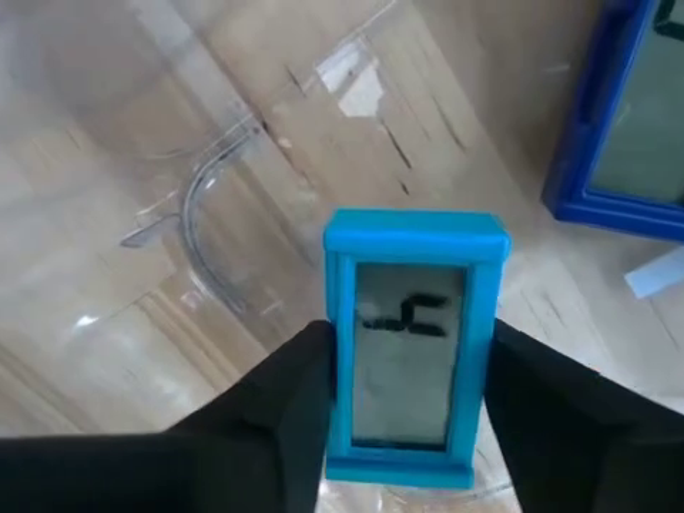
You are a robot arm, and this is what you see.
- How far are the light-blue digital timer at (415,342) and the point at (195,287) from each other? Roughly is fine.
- around 7 cm
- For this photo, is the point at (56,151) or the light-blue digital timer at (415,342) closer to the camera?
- the light-blue digital timer at (415,342)
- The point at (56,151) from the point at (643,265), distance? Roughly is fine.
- around 16 cm
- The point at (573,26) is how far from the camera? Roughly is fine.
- around 10 cm
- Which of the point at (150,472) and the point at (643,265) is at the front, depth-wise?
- the point at (150,472)
